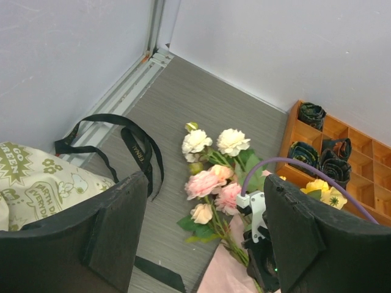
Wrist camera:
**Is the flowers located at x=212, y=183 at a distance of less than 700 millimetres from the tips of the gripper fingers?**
Yes

